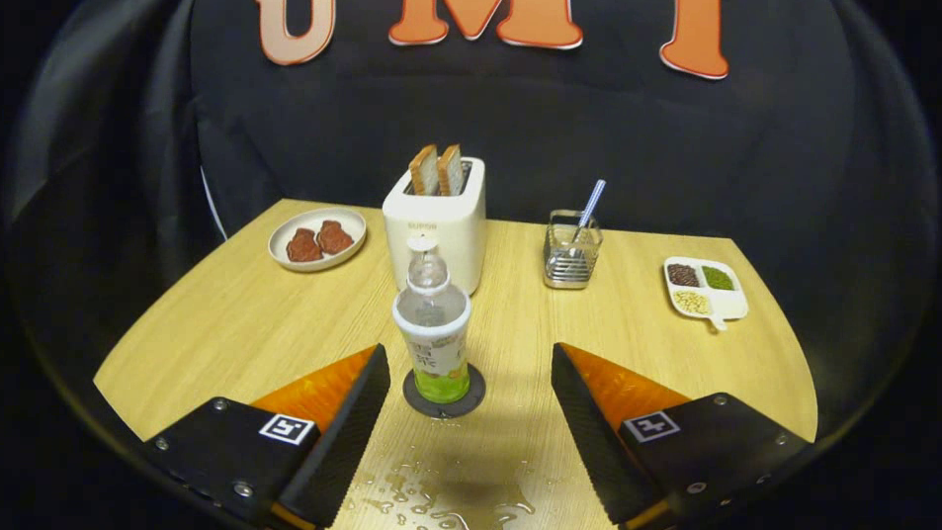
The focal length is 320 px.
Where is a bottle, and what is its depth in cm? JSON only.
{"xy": [434, 305], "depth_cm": 19.6}
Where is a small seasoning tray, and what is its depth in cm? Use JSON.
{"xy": [706, 293], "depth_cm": 39.5}
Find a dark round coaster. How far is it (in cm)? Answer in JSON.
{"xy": [456, 408], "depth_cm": 27.9}
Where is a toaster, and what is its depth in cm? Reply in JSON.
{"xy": [443, 216], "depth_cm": 36.0}
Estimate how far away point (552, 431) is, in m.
0.26
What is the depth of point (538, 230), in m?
0.60
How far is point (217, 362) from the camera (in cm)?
29.4
